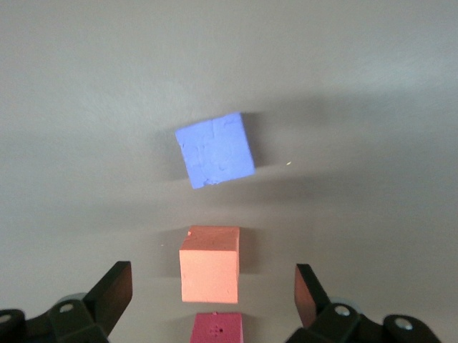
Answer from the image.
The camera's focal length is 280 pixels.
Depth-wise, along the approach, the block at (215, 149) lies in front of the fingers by 10.0 cm.
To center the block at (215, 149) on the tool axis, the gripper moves 0.4 cm left and 7.7 cm up.
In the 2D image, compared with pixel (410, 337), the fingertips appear higher.
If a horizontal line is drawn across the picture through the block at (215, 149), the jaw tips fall below it.
